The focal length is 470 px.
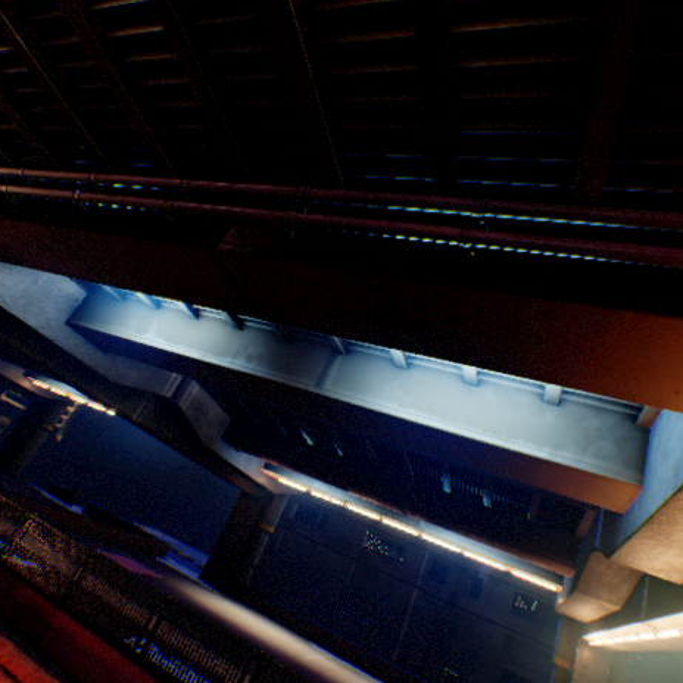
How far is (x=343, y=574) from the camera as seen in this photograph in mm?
39939

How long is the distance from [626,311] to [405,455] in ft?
51.1

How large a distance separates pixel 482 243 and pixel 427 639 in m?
40.8

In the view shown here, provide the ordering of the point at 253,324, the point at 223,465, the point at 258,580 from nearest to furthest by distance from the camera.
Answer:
the point at 253,324 < the point at 223,465 < the point at 258,580

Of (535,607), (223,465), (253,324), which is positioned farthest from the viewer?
(535,607)

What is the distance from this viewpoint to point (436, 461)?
19.4 meters

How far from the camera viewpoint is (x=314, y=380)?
12409mm

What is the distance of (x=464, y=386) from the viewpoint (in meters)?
11.1

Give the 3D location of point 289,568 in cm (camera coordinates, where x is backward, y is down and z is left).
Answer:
(-4584, 2228, 510)

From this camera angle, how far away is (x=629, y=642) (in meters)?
18.1

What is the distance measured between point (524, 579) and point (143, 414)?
31.0 metres

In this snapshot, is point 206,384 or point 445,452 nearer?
point 445,452

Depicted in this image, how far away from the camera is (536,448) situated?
32.5 feet

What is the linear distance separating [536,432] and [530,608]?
32986 mm

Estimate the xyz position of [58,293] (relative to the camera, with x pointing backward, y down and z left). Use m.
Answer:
(-16.25, -1.62, 9.75)

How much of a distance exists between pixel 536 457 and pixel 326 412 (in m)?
5.77

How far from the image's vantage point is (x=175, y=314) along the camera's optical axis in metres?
15.3

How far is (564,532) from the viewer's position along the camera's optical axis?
1865 cm

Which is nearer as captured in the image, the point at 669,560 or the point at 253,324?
the point at 669,560

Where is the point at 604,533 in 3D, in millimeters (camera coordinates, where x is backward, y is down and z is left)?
(-12314, 5066, -6902)

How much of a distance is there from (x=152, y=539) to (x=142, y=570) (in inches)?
330

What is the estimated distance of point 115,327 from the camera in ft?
51.9

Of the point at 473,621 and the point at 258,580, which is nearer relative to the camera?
the point at 473,621
